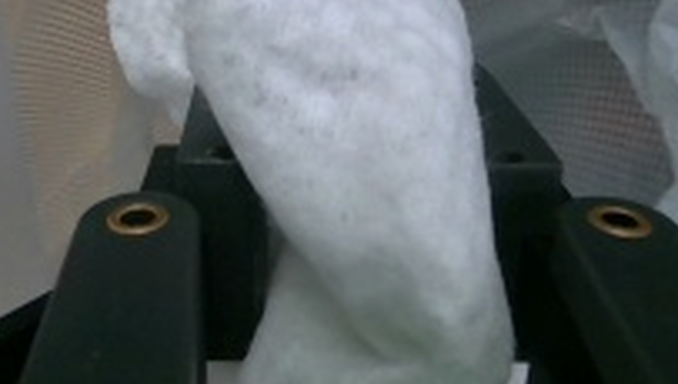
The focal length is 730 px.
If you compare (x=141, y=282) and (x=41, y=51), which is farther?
(x=41, y=51)

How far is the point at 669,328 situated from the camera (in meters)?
0.065

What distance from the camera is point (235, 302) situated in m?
0.088

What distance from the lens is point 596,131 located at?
223mm

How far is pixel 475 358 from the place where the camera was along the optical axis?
7.8cm

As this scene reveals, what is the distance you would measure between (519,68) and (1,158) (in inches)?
6.61

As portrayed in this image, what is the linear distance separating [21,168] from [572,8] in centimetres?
18.3

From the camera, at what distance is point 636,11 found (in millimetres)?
194

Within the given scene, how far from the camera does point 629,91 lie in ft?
0.677

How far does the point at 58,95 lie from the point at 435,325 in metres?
0.211

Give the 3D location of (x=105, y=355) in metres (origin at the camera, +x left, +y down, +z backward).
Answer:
(0.019, 0.013, -0.058)

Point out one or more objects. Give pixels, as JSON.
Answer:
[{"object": "crumpled white tissue", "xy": [335, 141]}]

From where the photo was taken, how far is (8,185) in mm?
232

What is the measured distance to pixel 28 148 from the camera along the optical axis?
240 millimetres

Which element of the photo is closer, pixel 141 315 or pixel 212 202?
pixel 141 315

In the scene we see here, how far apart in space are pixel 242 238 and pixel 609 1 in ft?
0.511

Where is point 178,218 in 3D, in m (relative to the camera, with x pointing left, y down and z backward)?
(0.017, 0.003, -0.077)
